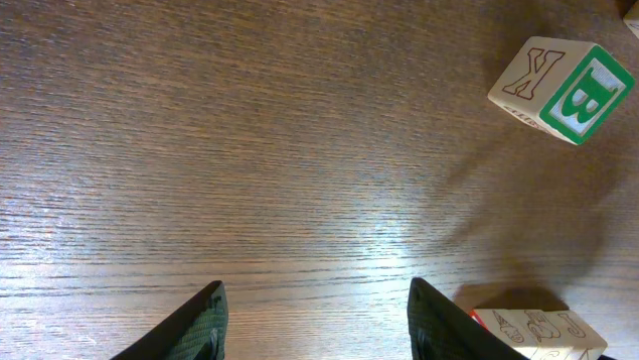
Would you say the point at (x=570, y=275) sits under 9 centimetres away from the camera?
No.

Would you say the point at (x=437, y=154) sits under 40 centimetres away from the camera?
Yes.

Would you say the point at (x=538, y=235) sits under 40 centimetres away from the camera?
Yes.

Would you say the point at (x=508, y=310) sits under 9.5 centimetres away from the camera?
No.

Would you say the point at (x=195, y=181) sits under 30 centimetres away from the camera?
Yes.

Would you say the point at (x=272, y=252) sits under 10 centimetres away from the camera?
No.

